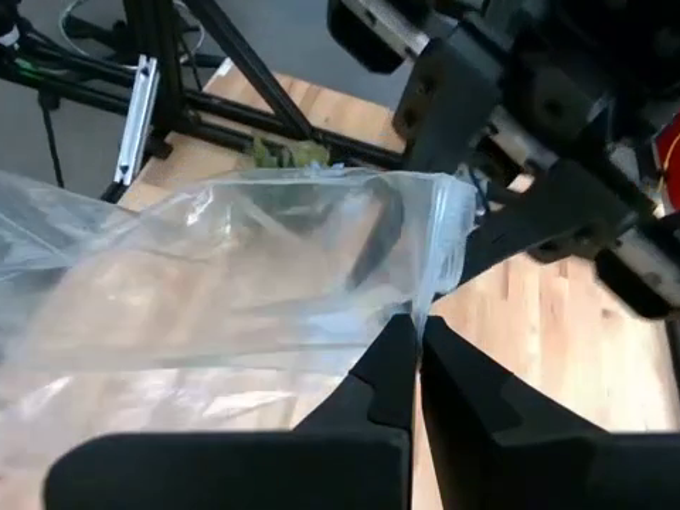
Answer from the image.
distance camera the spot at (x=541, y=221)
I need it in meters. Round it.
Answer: about 0.14 m
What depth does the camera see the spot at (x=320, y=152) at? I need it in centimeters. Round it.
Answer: about 54 cm
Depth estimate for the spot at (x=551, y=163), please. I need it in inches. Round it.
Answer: about 5 in
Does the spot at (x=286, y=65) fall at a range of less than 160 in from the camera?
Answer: yes
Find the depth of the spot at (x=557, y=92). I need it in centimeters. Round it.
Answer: about 12 cm
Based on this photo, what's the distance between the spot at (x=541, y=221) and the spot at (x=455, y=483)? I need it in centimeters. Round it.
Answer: about 9 cm
